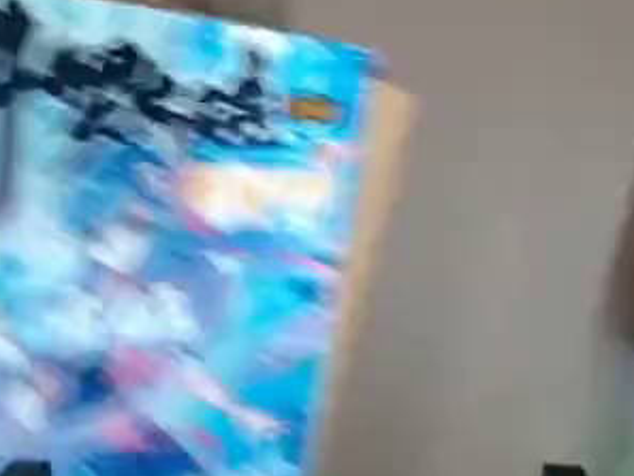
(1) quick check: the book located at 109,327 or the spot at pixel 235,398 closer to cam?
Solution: The book located at 109,327
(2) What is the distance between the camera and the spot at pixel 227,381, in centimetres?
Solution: 27.2 centimetres
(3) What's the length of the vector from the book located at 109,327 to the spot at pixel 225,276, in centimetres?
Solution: 4.0 centimetres
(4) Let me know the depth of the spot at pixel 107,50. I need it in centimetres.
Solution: 21.2 centimetres
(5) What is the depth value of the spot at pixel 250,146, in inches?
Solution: 9.9 inches
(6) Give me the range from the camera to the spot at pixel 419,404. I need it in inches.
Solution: 17.3 inches
